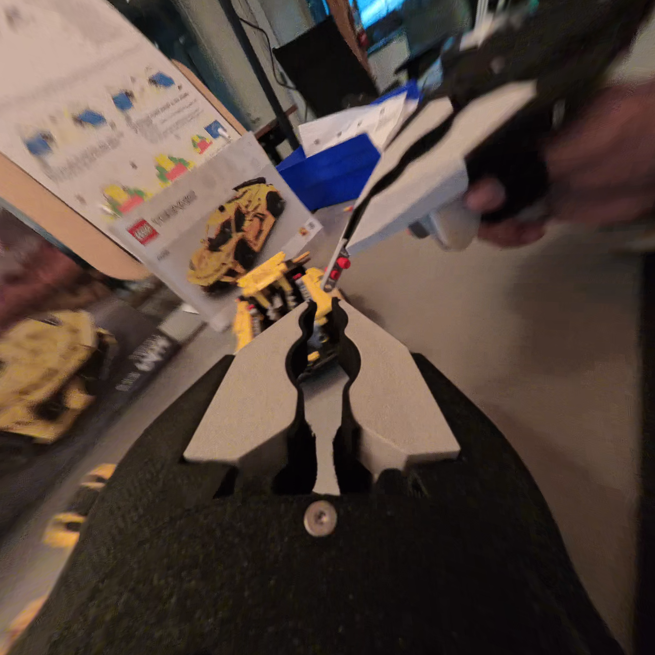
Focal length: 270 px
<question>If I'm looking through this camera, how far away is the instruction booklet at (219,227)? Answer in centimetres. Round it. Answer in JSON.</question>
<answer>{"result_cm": 41}</answer>
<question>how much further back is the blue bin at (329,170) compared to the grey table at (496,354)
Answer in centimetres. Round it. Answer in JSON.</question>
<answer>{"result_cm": 31}</answer>
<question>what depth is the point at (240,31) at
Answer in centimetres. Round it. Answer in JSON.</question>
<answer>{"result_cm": 60}</answer>
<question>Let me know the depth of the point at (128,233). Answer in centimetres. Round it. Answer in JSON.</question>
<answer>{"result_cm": 34}</answer>
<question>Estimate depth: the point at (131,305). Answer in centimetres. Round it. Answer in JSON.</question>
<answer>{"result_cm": 41}</answer>
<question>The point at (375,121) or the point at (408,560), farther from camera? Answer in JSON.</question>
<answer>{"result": "point at (375,121)"}</answer>
